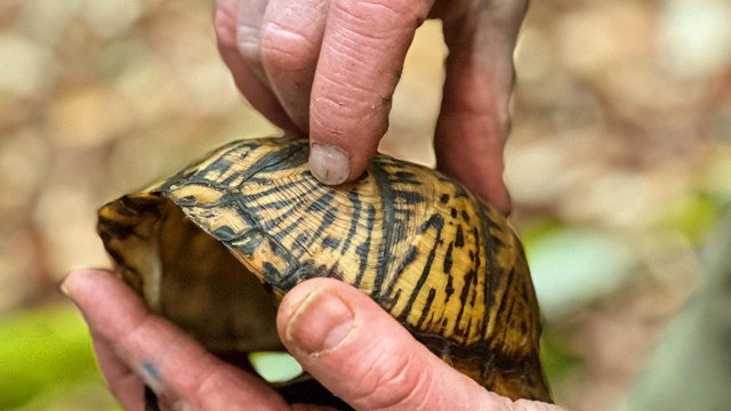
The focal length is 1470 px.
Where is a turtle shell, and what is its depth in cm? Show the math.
Pixel: (342, 238)
Edges: (102, 210), (533, 296)
Size in the image = √((533 − 102)² + (296 − 210)²) = 439 px
Physical size ≈ 11.5 cm
Distance = focal length × physical size ÷ size in the image = 1470 × 11.5 ÷ 439 = 38.5 cm
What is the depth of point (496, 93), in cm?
46.4
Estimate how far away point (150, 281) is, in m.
0.43
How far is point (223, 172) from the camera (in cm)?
37.9
